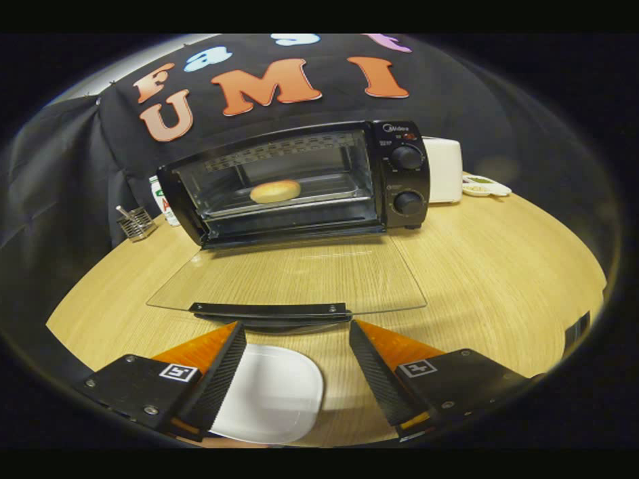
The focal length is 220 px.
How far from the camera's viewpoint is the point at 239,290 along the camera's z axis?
24.7 centimetres

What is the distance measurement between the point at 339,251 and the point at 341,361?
16.6 centimetres

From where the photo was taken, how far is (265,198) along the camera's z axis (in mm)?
294

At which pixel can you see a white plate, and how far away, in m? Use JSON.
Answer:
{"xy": [272, 396], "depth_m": 0.123}

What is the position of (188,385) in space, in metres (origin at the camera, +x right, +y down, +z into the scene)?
(-0.048, 0.064, 0.055)

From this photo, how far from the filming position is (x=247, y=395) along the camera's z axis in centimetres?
12.4

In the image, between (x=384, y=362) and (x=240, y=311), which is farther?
(x=240, y=311)

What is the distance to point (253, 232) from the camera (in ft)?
1.047

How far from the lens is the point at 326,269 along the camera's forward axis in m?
0.261

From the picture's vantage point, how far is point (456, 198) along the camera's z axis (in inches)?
14.11

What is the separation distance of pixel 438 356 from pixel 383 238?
0.226m

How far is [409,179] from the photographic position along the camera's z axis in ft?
0.804

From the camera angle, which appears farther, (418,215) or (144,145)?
(144,145)

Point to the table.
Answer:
[499,281]

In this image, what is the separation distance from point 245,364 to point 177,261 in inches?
11.26

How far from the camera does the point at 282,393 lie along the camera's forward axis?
125mm

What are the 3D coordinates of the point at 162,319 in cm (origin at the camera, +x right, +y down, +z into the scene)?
(-19.6, 11.5, 21.2)

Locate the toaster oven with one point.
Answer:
[296,180]

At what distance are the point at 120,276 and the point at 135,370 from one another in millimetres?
437
